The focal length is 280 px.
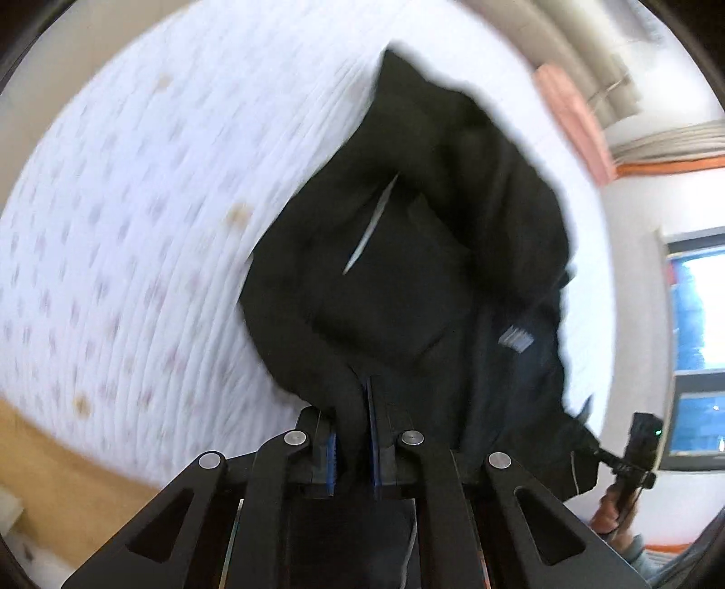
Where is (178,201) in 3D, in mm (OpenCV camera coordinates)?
(-142, -85, 178)

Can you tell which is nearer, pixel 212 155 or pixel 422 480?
pixel 422 480

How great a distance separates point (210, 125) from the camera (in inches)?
7.45

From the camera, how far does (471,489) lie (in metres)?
0.063

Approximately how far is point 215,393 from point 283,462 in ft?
0.472

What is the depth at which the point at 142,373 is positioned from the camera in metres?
0.161

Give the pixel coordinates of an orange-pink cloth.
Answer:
(571, 123)

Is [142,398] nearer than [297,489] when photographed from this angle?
No

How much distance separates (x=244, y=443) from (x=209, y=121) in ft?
0.918

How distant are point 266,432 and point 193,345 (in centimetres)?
8.5

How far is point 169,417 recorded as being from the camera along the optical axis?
0.166 meters

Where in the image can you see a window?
(698, 345)

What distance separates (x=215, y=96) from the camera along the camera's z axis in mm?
188

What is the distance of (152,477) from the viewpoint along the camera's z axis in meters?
0.154

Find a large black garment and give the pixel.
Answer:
(408, 254)

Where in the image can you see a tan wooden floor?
(55,453)

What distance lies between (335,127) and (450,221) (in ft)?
0.485

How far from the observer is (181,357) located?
173 mm

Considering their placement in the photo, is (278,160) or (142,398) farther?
(278,160)

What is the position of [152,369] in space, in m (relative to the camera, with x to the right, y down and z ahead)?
(-0.152, 0.045, 0.165)

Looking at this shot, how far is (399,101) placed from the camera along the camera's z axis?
192mm

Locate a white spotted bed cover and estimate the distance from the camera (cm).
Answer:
[136,227], 16.2 cm
